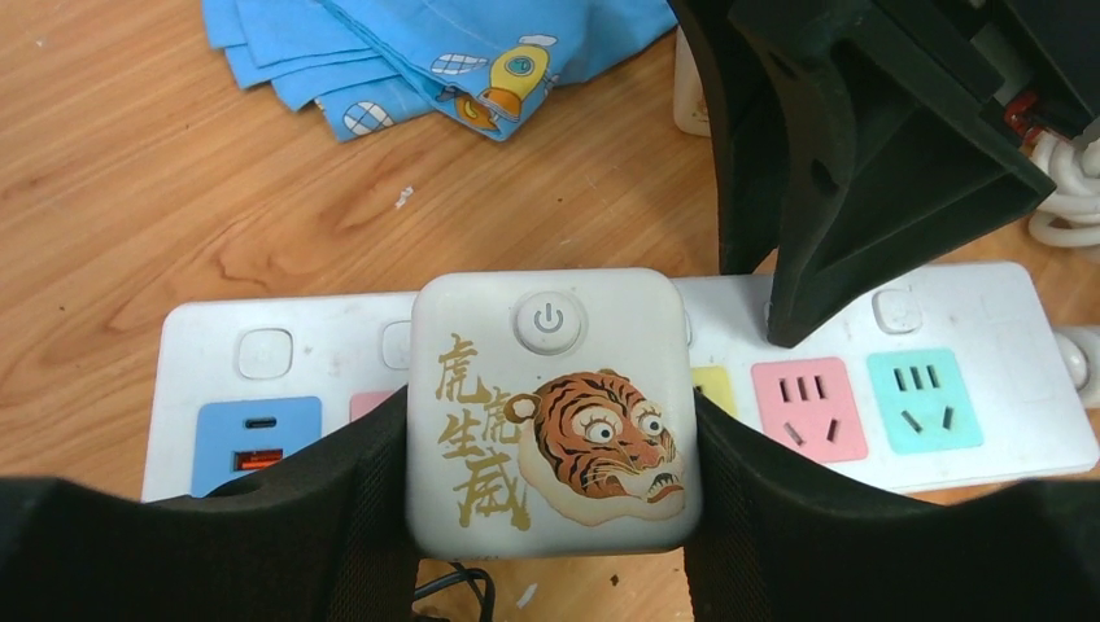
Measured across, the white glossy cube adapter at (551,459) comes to 0.06m.
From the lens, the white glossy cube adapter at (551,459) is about 0.10m away.
